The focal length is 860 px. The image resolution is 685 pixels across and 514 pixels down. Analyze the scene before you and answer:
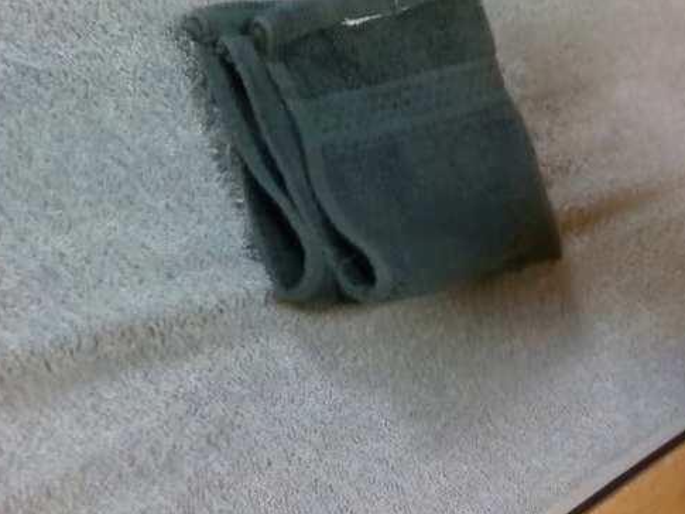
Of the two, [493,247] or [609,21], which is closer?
[493,247]

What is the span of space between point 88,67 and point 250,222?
84mm

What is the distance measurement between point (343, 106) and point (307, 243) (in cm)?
6.9

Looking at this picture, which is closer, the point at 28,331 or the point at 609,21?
the point at 28,331

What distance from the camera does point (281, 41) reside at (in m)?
0.372

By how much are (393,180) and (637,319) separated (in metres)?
0.175

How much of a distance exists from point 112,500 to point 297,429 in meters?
0.076

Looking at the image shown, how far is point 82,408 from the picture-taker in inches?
11.43

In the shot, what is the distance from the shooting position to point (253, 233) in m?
0.347

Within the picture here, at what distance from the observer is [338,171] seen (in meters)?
0.363

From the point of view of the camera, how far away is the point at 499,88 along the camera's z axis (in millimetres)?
429

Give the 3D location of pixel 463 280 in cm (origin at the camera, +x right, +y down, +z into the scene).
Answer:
(5.6, 1.1, 39.7)

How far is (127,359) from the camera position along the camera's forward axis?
304mm

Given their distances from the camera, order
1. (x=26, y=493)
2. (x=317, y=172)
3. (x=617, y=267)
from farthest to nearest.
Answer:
(x=617, y=267)
(x=317, y=172)
(x=26, y=493)

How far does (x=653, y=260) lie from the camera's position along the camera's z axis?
486mm

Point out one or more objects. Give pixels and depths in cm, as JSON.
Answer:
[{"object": "folded towel", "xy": [394, 143], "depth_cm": 38.4}]

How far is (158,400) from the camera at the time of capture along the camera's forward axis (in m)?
0.306

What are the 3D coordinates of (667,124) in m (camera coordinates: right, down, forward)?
(0.198, -0.080, 0.530)
